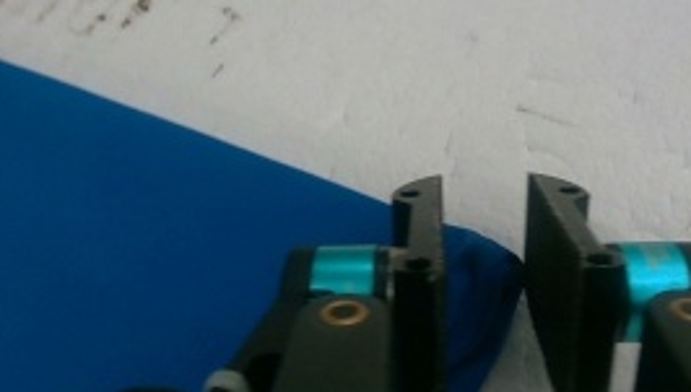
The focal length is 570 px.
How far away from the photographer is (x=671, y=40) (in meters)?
0.130

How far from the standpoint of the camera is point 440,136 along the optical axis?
133 mm

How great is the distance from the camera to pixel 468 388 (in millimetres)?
95

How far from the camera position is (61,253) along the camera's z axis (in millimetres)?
140

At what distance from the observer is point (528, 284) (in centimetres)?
9.4

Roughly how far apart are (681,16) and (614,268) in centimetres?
9.8

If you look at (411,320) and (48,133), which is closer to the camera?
(411,320)

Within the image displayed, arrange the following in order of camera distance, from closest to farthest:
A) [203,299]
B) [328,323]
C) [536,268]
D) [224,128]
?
[328,323], [536,268], [203,299], [224,128]

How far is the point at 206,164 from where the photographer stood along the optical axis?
0.469 feet

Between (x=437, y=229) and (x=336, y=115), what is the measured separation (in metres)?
0.069

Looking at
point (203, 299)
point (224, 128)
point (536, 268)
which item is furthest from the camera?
point (224, 128)

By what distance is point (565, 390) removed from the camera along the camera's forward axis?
7.5cm

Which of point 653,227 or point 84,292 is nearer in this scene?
point 653,227

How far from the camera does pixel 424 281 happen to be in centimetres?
7.2

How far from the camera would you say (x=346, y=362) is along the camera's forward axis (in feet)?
0.197

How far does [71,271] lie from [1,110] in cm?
6.4

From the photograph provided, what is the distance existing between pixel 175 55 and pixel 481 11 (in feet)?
0.287

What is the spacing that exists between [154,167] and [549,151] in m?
0.095

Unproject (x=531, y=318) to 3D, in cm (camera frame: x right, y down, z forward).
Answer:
(3.1, 2.1, 9.1)

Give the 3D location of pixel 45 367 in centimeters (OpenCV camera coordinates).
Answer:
(-6.2, 3.6, 12.5)

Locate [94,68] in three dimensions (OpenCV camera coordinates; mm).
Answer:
(-71, -36, 177)

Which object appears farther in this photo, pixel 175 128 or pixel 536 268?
pixel 175 128

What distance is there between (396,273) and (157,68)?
12.2 cm
